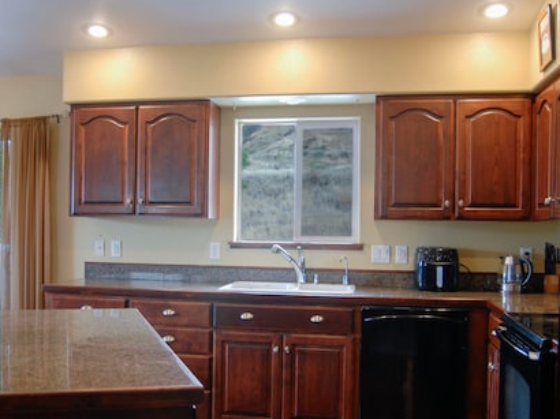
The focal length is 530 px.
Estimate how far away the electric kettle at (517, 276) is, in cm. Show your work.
Edges: (516, 255), (516, 293)
Physical size ≈ 21.6 cm
Size in the image = 293 − 255 = 38 px
Distance = focal length × physical size ÷ size in the image = 530 × 21.6 ÷ 38 = 301.3 cm
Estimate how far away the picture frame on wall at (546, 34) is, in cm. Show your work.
Edges: (546, 6), (548, 67)
Physical size ≈ 30.7 cm
Size in the image = √((548 − 546)² + (67 − 6)²) = 61 px
Distance = focal length × physical size ÷ size in the image = 530 × 30.7 ÷ 61 = 266.7 cm
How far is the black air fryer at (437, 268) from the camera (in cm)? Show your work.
Edges: (414, 268), (459, 268)
Physical size ≈ 26.7 cm
Size in the image = 459 − 414 = 45 px
Distance = focal length × physical size ÷ size in the image = 530 × 26.7 ÷ 45 = 314.5 cm
